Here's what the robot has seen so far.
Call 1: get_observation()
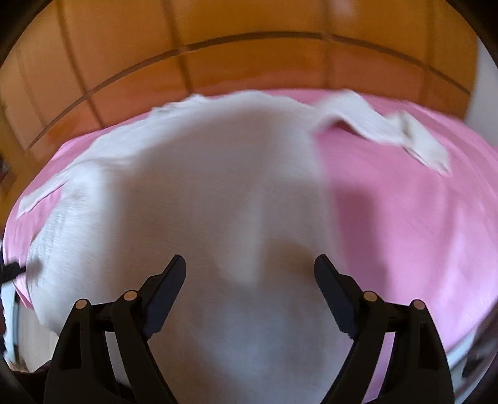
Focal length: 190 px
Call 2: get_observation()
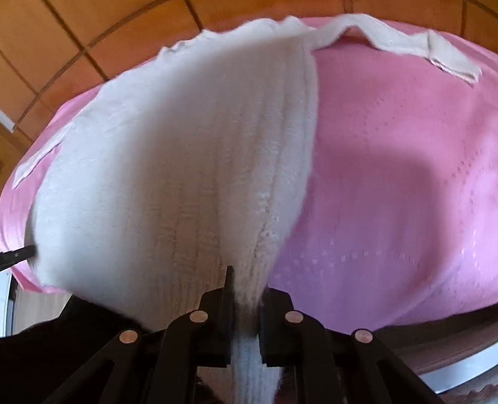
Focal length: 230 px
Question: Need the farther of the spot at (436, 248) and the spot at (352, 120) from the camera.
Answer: spot at (352, 120)

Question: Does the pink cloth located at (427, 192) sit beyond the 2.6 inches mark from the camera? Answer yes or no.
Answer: yes

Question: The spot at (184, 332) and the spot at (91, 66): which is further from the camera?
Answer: spot at (91, 66)

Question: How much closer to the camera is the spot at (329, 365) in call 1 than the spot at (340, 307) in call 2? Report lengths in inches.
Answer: 1.5

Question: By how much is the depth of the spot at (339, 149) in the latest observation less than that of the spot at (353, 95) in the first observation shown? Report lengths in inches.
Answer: 3.9

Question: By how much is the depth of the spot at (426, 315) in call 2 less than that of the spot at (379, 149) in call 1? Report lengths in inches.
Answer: 3.8

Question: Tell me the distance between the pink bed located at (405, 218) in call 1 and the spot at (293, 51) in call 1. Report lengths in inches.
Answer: 15.8

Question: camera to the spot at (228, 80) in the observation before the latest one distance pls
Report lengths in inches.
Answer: 15.1

